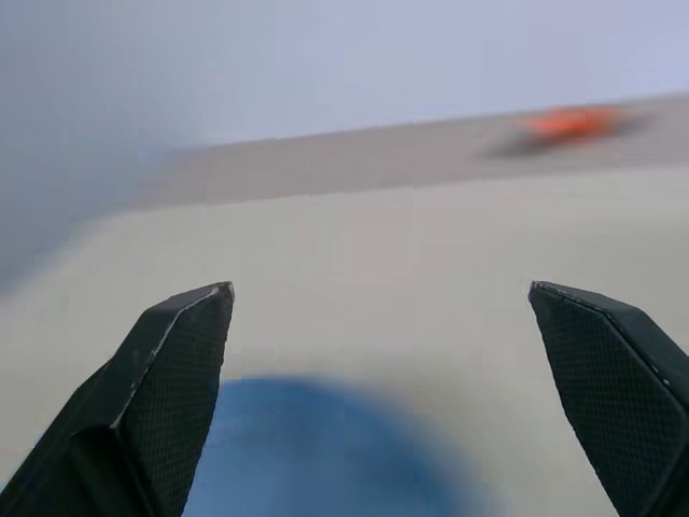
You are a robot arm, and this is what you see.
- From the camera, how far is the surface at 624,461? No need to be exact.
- roughly 7cm
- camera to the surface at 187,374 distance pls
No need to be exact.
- roughly 7cm
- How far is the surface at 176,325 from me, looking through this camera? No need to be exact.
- roughly 7cm
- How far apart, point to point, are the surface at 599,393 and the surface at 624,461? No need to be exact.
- roughly 1cm
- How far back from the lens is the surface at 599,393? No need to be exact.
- roughly 7cm
